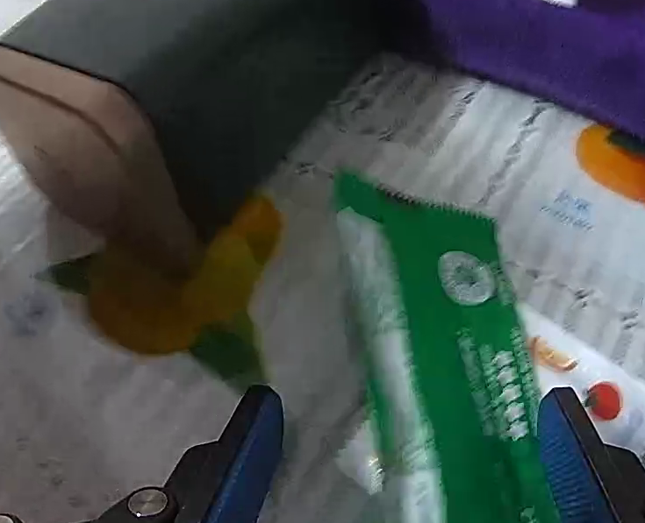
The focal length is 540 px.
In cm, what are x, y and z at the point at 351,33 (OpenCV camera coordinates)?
(0.8, -7.6, 17.0)

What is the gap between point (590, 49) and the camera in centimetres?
15.2

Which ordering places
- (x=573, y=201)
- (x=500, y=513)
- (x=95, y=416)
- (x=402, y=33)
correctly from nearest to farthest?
(x=500, y=513), (x=95, y=416), (x=573, y=201), (x=402, y=33)

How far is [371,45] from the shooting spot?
0.611 ft

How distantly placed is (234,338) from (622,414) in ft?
0.34

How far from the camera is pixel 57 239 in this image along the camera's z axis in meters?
0.17

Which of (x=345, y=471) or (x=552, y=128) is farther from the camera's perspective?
(x=552, y=128)

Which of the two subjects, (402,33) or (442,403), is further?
(402,33)

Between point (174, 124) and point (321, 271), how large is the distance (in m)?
0.06

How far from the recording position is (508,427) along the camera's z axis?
0.376 feet

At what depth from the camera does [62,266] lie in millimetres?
159

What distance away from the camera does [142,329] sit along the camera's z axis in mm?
145

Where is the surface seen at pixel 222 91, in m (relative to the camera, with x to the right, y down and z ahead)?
(-0.026, -0.042, 0.128)

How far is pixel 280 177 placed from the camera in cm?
17.1

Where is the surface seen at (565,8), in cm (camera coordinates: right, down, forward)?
(7.8, -8.6, 15.2)

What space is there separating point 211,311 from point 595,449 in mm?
103

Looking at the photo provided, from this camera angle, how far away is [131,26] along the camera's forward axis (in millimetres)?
119

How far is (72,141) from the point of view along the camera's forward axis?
0.386 ft

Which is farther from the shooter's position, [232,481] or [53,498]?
[53,498]

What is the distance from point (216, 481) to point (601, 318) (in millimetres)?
109

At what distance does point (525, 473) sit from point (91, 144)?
0.402 feet

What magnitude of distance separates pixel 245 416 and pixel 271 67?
0.09 m

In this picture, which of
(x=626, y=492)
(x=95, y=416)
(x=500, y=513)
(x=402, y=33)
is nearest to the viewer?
(x=626, y=492)
